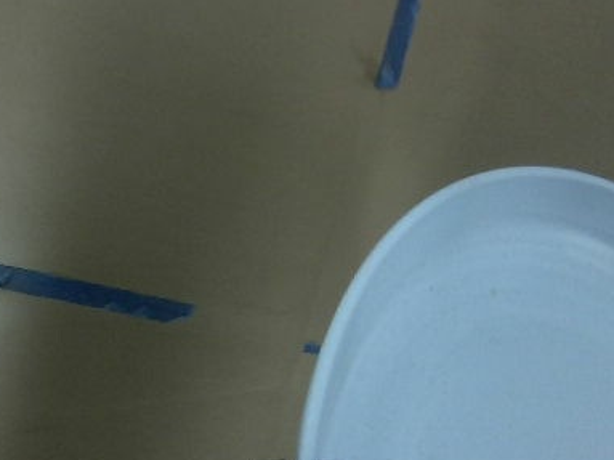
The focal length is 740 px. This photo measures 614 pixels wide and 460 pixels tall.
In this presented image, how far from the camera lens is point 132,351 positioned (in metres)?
0.315

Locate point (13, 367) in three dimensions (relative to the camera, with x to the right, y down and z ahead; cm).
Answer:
(-12.4, 5.9, 30.5)

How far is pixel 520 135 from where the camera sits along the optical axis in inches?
13.52

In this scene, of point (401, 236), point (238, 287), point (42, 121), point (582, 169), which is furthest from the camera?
point (582, 169)

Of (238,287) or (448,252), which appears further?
(238,287)

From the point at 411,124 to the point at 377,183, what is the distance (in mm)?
30

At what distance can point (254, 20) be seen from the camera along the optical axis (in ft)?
1.037

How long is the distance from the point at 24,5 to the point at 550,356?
0.238 m

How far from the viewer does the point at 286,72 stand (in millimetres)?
320

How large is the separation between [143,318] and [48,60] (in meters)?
0.115

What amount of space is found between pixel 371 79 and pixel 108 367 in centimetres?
16.9

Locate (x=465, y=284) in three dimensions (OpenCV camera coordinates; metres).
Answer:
(0.040, 0.014, 0.194)

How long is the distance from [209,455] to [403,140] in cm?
16.3

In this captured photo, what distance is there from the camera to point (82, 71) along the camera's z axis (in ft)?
0.994

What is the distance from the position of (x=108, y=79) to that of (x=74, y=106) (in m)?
0.018

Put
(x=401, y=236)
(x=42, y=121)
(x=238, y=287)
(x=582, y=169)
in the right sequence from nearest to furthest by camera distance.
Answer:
(x=401, y=236) < (x=42, y=121) < (x=238, y=287) < (x=582, y=169)

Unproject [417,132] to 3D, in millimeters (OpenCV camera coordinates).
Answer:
(48, -43, 334)

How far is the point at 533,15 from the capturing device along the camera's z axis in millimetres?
341

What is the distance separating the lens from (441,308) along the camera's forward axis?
192mm

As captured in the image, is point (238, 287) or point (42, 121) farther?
point (238, 287)

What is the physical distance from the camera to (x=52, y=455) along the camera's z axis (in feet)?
1.020

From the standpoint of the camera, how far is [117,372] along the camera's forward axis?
0.314 meters

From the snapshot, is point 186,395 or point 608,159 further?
point 608,159
